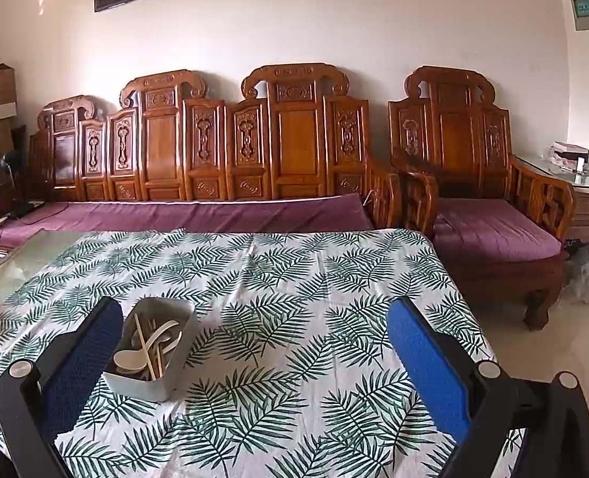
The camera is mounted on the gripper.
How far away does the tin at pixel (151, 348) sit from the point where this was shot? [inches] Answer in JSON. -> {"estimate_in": 20.3}
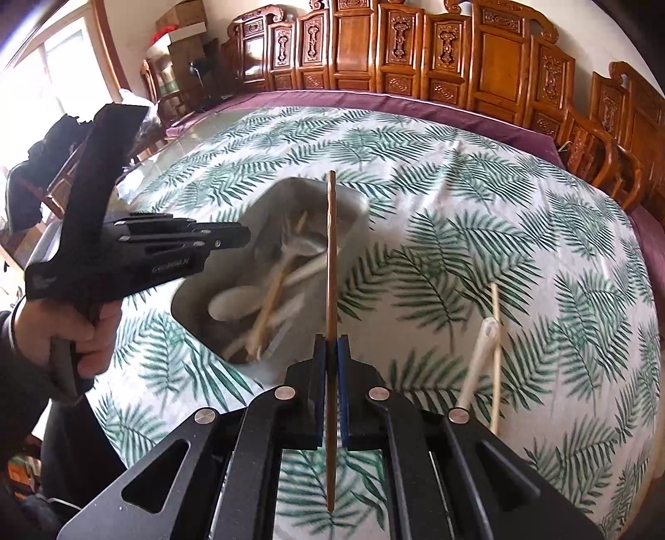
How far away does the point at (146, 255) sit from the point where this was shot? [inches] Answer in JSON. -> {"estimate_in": 4.4}
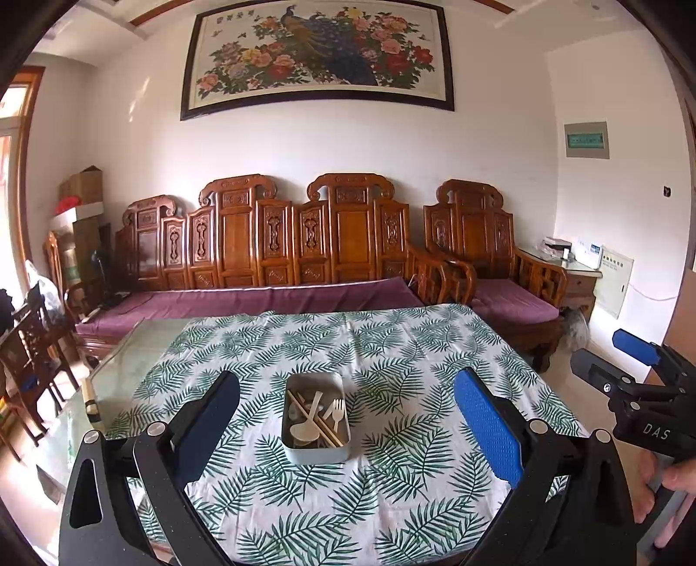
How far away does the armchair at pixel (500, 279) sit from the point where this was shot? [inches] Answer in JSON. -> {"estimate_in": 64.9}
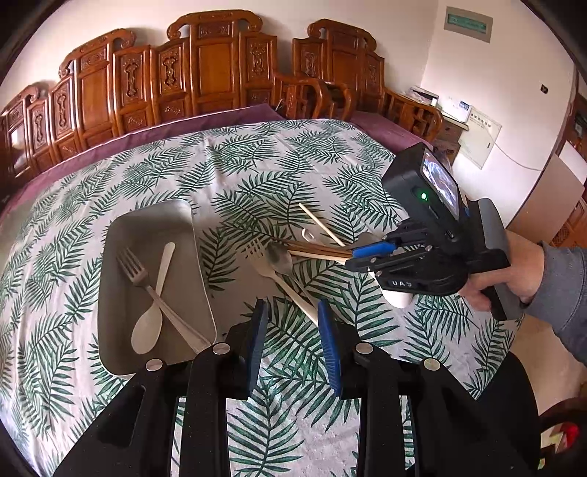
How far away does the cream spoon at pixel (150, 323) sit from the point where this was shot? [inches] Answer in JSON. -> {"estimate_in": 7.8}
